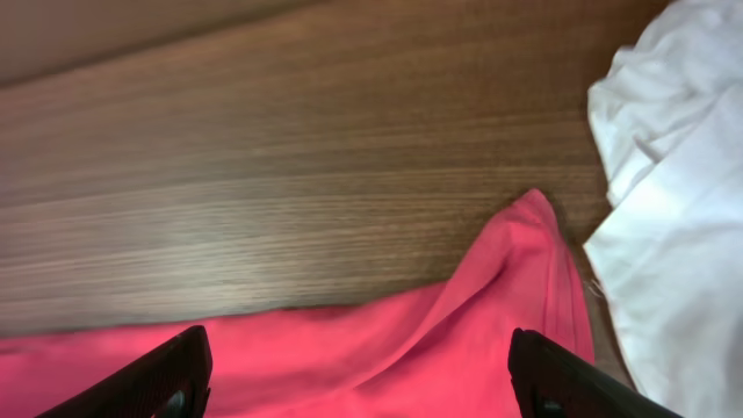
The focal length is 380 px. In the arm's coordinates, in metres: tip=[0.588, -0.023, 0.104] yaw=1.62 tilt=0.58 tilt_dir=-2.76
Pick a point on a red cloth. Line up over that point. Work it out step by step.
Red cloth: at (401, 355)
Going straight down, the gripper lands at: (410, 296)
Offset right in the picture ≈ -0.005 m
Offset up in the picture ≈ -0.031 m
Picture right, in the arm's axes = (cos(yaw), sin(yaw)) = (cos(1.62), sin(1.62)) = (-0.049, 0.999)
Picture up, in the arm's axes = (-sin(yaw), cos(yaw)) = (-0.999, -0.049)
Move = offset right × picture right + offset up × picture up = -0.005 × (-0.049, 0.999) + (-0.031) × (-0.999, -0.049) = (0.031, -0.003) m
Target = tip + move = (0.588, -0.023) + (0.031, -0.003) = (0.619, -0.026) m
Distance to move = √(0.031² + (-0.003)²) = 0.031 m
Already lined up (within 0.02 m)? 0.031 ≥ 0.02, so no
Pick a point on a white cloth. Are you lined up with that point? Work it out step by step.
White cloth: at (664, 247)
Going straight down, the gripper lands at: (410, 296)
Offset right in the picture ≈ 0.114 m
Offset up in the picture ≈ 0.026 m
Picture right, in the arm's axes = (cos(yaw), sin(yaw)) = (cos(1.62), sin(1.62)) = (-0.049, 0.999)
Picture up, in the arm's axes = (-sin(yaw), cos(yaw)) = (-0.999, -0.049)
Move = offset right × picture right + offset up × picture up = 0.114 × (-0.049, 0.999) + 0.026 × (-0.999, -0.049) = (-0.032, 0.113) m
Target = tip + move = (0.588, -0.023) + (-0.032, 0.113) = (0.556, 0.090) m
Distance to move = √((-0.032)² + 0.113²) = 0.117 m
Lined up (within 0.02 m)? 0.117 ≥ 0.02, so no
